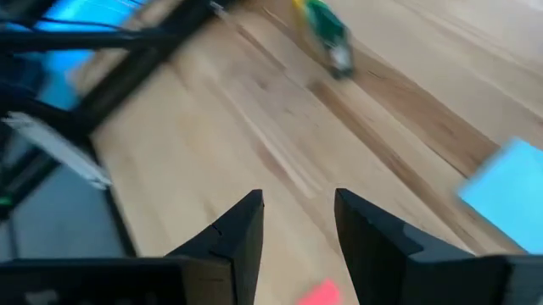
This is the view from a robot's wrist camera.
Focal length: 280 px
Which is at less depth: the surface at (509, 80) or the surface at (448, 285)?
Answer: Looking at the surface at (509, 80) and the surface at (448, 285), the camera sits closer to the surface at (448, 285).
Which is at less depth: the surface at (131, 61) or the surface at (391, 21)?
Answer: Looking at the surface at (131, 61) and the surface at (391, 21), the camera sits closer to the surface at (391, 21).
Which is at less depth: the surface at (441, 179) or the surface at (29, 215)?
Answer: Looking at the surface at (441, 179) and the surface at (29, 215), the camera sits closer to the surface at (441, 179).
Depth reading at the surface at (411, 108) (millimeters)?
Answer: The surface at (411, 108) has a depth from the camera of 296 millimetres.
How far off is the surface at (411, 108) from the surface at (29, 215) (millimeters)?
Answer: The estimated distance from the surface at (411, 108) to the surface at (29, 215) is 618 millimetres.
